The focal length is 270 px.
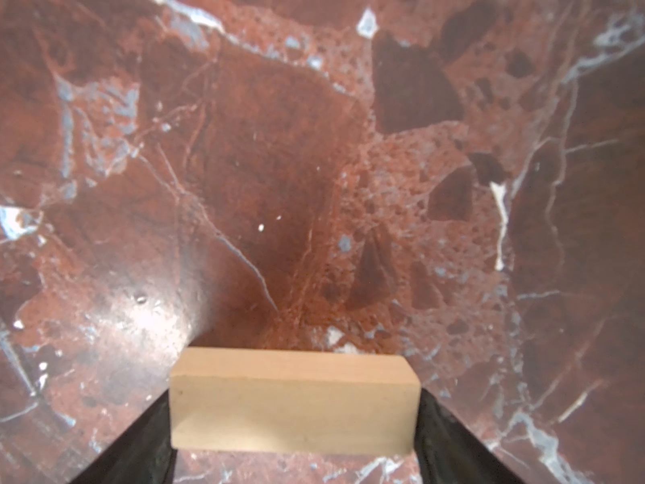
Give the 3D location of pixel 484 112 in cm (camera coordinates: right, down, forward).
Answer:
(4.8, -3.6, 8.8)

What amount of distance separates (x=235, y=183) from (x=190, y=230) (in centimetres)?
2.0

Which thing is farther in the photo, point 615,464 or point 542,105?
point 615,464

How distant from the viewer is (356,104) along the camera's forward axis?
0.270 feet

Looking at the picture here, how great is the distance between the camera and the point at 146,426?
0.229ft

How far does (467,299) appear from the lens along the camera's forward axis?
0.321 feet

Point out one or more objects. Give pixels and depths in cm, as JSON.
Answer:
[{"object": "tan bar", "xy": [292, 403], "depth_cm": 8.0}]

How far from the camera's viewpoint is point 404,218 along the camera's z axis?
0.09m

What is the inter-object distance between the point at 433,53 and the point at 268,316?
90mm

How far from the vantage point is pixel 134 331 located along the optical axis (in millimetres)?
86

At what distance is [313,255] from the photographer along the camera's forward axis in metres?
0.09

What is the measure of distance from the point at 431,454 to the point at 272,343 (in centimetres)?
5.6

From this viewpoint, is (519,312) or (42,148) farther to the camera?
(519,312)

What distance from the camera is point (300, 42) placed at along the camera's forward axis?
0.08 meters

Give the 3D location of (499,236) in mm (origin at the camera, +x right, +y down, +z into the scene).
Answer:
(56, -2, 95)

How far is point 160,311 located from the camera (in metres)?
0.09

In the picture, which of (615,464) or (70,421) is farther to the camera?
(615,464)

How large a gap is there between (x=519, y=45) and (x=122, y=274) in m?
0.14
